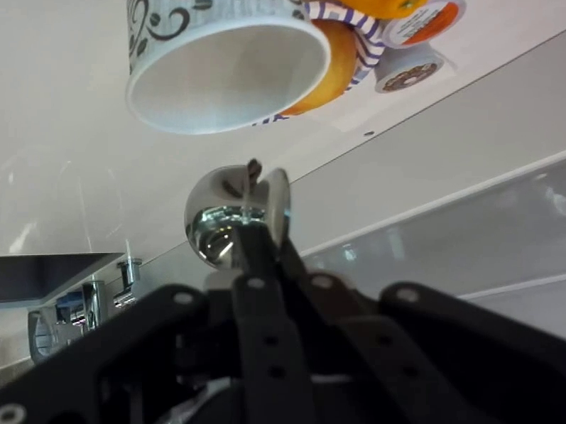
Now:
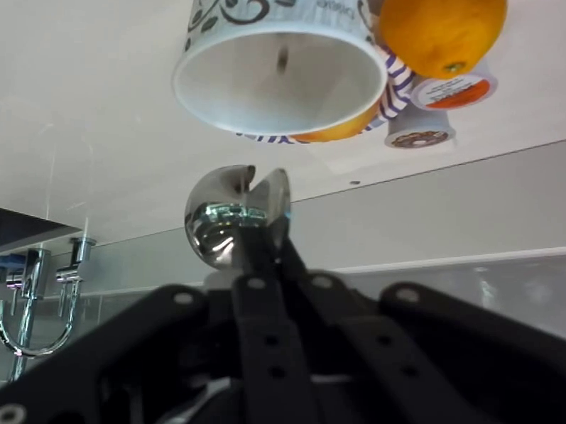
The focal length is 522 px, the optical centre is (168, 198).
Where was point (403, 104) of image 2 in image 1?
[380, 49]
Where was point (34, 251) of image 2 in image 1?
[88, 285]
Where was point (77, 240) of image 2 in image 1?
[123, 263]
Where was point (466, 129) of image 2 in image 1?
[459, 50]
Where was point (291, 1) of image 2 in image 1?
[208, 3]
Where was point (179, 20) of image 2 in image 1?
hidden
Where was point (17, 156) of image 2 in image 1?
[40, 203]
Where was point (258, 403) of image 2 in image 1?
on the gripper
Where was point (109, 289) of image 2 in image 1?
hidden
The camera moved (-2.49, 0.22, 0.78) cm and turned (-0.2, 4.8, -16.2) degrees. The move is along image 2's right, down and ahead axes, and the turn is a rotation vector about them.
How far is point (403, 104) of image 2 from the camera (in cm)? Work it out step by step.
Match in image 1: (380, 49)
Lens distortion: small
With the camera's turn undone = (380, 49) rotated by (0.2, -4.8, 16.2) degrees = (363, 109)
Disparity in x = 363 - 403 = -40 px
Pixels from centre = 363 - 168 = 195 px
Depth = (focal length · move right - pixels from centre · move ahead) / disparity = (522 · (-2.49) - 195 · 0.78) / (-40) = (-1299.78 - 152.1) / (-40) = -1451.88 / (-40) = 36.3 cm
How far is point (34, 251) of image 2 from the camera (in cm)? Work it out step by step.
Match in image 1: (88, 285)
Lens distortion: small
With the camera's turn undone = (88, 285) rotated by (0.2, -4.8, 16.2) degrees = (22, 252)
Disparity in x = 22 - 34 = -12 px
Pixels from centre = 22 - 168 = -146 px
Depth = (focal length · move right - pixels from centre · move ahead) / disparity = (522 · (-2.49) - (-146) · 0.78) / (-12) = (-1299.78 - (-113.88)) / (-12) = -1185.9 / (-12) = 98.8 cm
